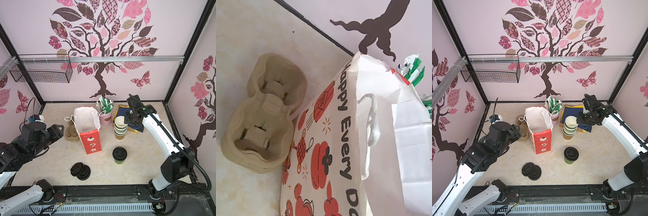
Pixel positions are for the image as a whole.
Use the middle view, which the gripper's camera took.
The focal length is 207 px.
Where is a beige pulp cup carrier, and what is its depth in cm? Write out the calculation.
Position in the image: (265, 115)
Opposite edges: (245, 167), (292, 62)
Apparent size = √((292 − 245)² + (167 − 62)²) = 115 px
True size ≈ 21.8 cm
Depth = focal length × true size / apparent size = 207 × 21.8 / 115 = 39.2 cm
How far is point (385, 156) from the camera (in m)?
0.319
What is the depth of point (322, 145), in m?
0.263
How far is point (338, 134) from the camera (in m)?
0.234
